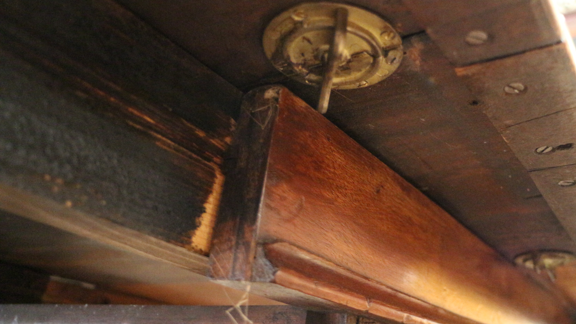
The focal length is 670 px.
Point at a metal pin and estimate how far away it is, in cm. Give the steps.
Location: (334, 57)
Edges: (321, 112), (345, 8)
Apparent size = √((345 - 321)² + (112 - 8)²) = 107 px
Real size ≈ 4.9 cm
Depth = focal length · real size / apparent size = 670 · 4.9 / 107 = 30.7 cm
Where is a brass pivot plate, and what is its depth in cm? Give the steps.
Location: (315, 42)
Edges: (262, 38), (403, 54)
Apparent size = √((403 - 262)² + (54 - 38)²) = 142 px
Real size ≈ 6.9 cm
Depth = focal length · real size / apparent size = 670 · 6.9 / 142 = 32.6 cm
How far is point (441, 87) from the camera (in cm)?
35.9
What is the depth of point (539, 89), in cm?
31.1
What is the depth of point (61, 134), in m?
0.287
